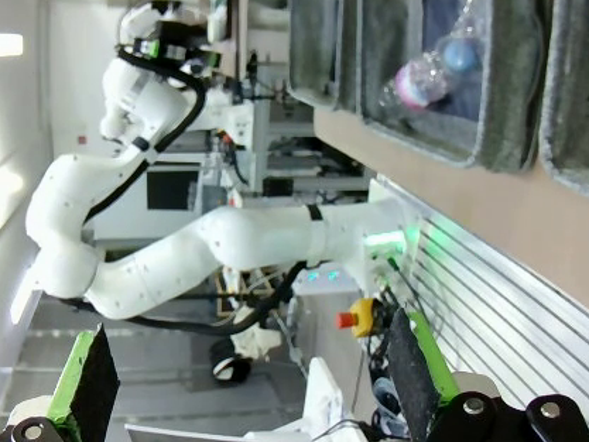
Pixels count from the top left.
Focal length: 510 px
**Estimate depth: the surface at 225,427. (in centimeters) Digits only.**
362.7

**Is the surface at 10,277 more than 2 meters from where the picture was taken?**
Yes.

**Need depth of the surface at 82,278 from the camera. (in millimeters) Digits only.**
855

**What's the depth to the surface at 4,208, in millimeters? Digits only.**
3796

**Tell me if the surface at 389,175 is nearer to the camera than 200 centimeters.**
Yes.

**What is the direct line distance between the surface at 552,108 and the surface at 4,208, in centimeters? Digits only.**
430.2

